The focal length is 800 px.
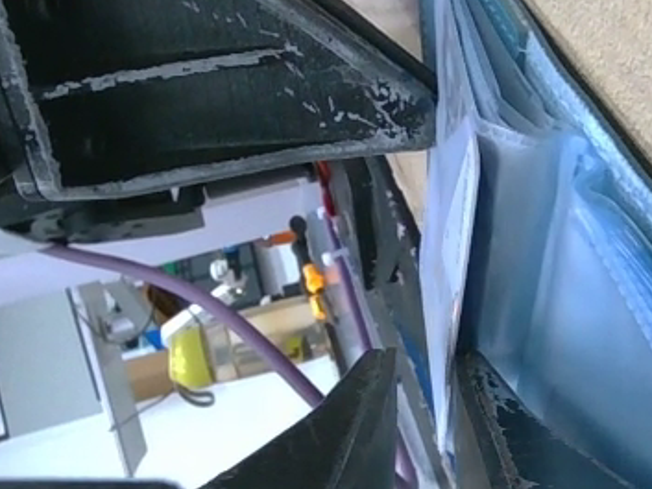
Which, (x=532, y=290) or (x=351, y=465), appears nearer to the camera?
(x=351, y=465)

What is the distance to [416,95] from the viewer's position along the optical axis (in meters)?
0.167

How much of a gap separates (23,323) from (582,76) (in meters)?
1.265

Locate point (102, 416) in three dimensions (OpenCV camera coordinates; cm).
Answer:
(-33.3, 26.0, 127.2)

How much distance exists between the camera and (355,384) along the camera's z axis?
117 millimetres

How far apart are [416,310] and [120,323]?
1115 millimetres

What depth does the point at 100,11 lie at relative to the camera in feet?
0.550

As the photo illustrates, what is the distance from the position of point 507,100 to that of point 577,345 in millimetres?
41

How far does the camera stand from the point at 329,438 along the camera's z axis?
0.096 meters

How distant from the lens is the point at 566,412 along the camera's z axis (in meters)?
0.127

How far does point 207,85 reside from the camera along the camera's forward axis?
173mm

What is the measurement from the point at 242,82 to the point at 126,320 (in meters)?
1.216

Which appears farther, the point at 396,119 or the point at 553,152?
the point at 396,119

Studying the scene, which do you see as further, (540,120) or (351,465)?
(540,120)

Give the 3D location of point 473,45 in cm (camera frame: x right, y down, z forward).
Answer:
(2.6, -3.5, 13.6)

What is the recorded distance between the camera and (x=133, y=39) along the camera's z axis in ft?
0.558

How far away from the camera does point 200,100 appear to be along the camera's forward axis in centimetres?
17.5
